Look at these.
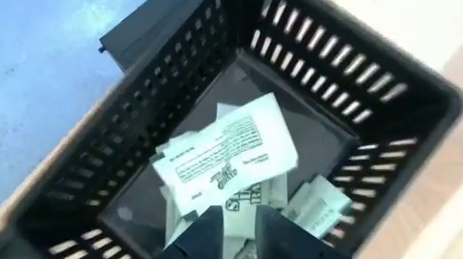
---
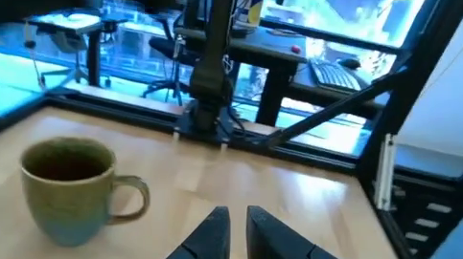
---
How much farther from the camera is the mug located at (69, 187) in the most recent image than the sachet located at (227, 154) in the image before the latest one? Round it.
17cm.
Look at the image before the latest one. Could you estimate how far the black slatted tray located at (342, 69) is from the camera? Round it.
14cm.
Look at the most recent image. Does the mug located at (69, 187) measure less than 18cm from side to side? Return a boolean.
True
